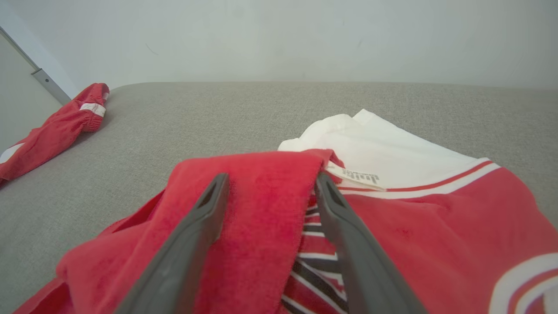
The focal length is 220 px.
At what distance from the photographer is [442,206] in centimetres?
13.6

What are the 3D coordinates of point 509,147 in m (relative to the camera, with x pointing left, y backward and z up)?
(-0.202, -0.177, 0.007)

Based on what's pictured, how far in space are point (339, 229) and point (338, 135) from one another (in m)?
0.140

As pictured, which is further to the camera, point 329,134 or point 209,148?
point 209,148

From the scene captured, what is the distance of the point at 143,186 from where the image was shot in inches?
8.92

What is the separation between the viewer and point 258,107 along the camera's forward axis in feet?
0.956

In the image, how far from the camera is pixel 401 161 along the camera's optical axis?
17.9 centimetres

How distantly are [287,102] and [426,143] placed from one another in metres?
0.167

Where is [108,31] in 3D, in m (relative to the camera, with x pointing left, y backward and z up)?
(0.492, -0.594, 0.361)

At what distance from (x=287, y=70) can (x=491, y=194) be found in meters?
0.436

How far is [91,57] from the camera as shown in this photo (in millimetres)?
712

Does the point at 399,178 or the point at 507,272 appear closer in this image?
the point at 507,272

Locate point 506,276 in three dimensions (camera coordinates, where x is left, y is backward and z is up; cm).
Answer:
(-12.0, -10.5, -6.4)

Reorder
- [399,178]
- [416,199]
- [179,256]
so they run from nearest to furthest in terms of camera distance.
[179,256]
[416,199]
[399,178]

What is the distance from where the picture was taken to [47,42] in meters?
0.745

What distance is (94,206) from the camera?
224mm

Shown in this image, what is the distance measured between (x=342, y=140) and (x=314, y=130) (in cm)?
2.9

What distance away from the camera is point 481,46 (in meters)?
0.331

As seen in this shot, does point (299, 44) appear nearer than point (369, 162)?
No

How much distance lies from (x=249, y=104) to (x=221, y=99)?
5.7cm

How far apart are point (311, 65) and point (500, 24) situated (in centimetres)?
31.0

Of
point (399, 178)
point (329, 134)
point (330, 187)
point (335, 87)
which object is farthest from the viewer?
point (335, 87)
